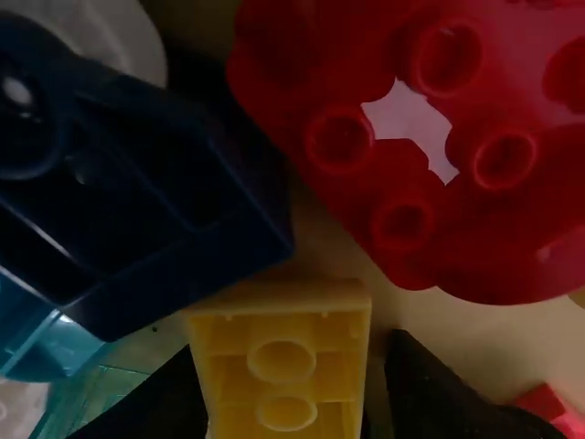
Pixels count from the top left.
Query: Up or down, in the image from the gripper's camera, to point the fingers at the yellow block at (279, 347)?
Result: up
